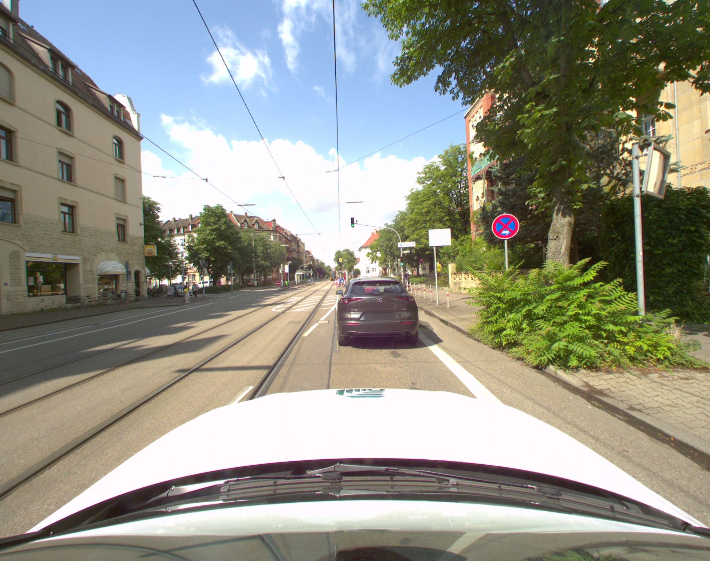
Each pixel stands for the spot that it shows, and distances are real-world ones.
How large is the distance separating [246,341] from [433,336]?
4.70 metres

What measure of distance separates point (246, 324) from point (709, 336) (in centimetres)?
1132

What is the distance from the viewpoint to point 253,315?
1296 cm

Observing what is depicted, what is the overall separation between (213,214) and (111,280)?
63.9ft

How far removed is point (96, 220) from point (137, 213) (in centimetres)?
507

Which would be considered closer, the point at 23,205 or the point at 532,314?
the point at 532,314

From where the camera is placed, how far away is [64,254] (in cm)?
2019

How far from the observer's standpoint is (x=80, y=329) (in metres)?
12.8

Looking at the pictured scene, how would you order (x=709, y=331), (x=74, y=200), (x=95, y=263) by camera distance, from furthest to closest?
(x=95, y=263) → (x=74, y=200) → (x=709, y=331)

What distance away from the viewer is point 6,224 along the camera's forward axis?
55.1ft

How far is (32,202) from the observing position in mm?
18312

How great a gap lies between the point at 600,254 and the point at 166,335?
12.5m

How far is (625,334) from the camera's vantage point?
192 inches

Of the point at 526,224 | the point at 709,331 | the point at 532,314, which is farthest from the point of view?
the point at 526,224

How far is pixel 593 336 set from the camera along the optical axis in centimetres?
498

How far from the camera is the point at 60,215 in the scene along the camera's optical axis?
20148 mm

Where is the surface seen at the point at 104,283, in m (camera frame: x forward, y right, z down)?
(28.21, -23.18, 0.25)

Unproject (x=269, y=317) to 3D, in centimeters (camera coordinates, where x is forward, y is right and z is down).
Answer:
(1196, -337, 145)

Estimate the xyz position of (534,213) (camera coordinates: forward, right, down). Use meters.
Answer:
(6.34, 3.80, -1.41)

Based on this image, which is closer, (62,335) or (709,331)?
(709,331)

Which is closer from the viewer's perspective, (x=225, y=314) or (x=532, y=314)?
(x=532, y=314)

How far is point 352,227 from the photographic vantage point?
2567 centimetres

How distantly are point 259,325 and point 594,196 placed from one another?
487 inches
